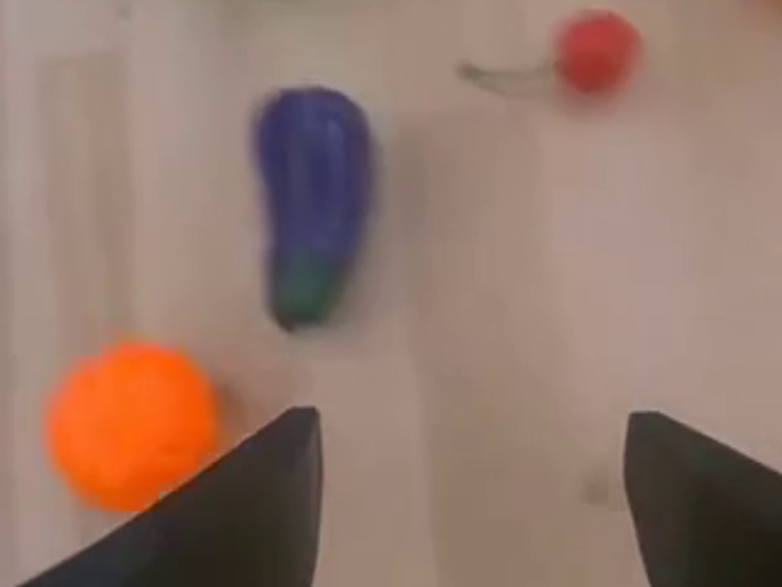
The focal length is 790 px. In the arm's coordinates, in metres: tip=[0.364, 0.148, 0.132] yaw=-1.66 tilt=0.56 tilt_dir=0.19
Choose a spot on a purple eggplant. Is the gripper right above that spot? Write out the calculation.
Purple eggplant: pixel (311, 125)
Going straight down, the gripper lands at: (521, 460)
Gap right in the image: about -0.059 m
Gap up in the image: about 0.096 m
Image right, in the arm's axes = (cos(yaw), sin(yaw)) = (cos(-1.66), sin(-1.66)) = (-0.089, -0.996)
Image up, in the arm's axes = (-sin(yaw), cos(yaw)) = (0.996, -0.089)
Move = gap right * image right + gap up * image up = -0.059 * (-0.089, -0.996) + 0.096 * (0.996, -0.089) = (0.101, 0.050) m
Target = tip + move = (0.364, 0.148) + (0.101, 0.050) = (0.465, 0.198) m
Length of the move = sqrt(0.101^2 + 0.050^2) = 0.113 m
Lined up (within 0.02 m)? 0.113 >= 0.02, so no
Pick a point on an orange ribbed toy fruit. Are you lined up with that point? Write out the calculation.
Orange ribbed toy fruit: pixel (133, 407)
Going straight down, the gripper lands at: (521, 460)
Gap right in the image: about -0.110 m
Gap up in the image: about 0.014 m
Image right, in the arm's axes = (cos(yaw), sin(yaw)) = (cos(-1.66), sin(-1.66)) = (-0.089, -0.996)
Image up, in the arm's axes = (-sin(yaw), cos(yaw)) = (0.996, -0.089)
Move = gap right * image right + gap up * image up = -0.110 * (-0.089, -0.996) + 0.014 * (0.996, -0.089) = (0.024, 0.108) m
Target = tip + move = (0.364, 0.148) + (0.024, 0.108) = (0.388, 0.256) m
Length of the move = sqrt(0.024^2 + 0.108^2) = 0.111 m
Lined up (within 0.02 m)? 0.111 >= 0.02, so no
